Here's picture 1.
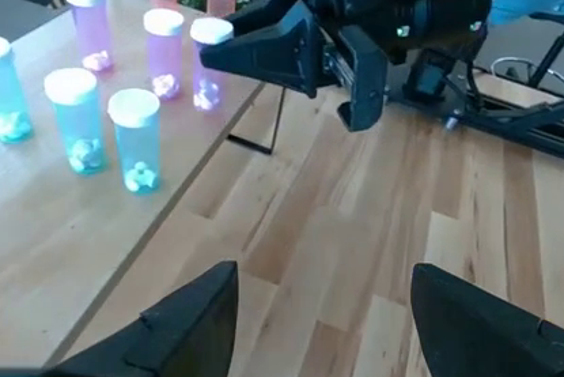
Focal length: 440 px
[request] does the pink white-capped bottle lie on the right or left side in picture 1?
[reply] left
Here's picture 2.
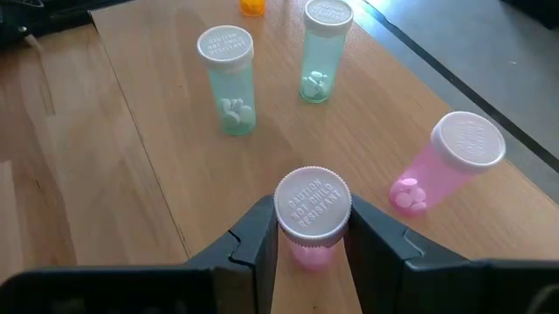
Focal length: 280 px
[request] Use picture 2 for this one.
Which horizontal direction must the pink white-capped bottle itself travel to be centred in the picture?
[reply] left
